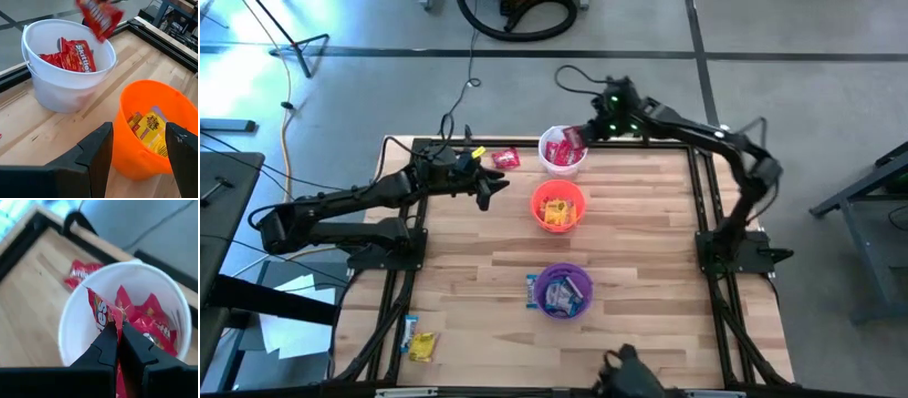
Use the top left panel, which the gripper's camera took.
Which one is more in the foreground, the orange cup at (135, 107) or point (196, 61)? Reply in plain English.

Measured from the camera, the closer of the orange cup at (135, 107) and point (196, 61) is the orange cup at (135, 107).

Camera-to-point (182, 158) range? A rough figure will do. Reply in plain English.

The range from the camera to point (182, 158) is 76 mm.

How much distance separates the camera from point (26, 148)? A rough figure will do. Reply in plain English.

In this image, the depth of point (26, 148) is roughly 289 mm.

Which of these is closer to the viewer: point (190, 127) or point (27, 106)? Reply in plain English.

In the comparison between point (190, 127) and point (27, 106), the closer to the camera is point (190, 127).

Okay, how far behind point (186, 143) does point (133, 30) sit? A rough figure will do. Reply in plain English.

Subtracting the depth of point (186, 143) from that of point (133, 30) gives 590 mm.

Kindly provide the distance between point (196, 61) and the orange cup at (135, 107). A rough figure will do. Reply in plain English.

The straight-line distance between point (196, 61) and the orange cup at (135, 107) is 451 mm.

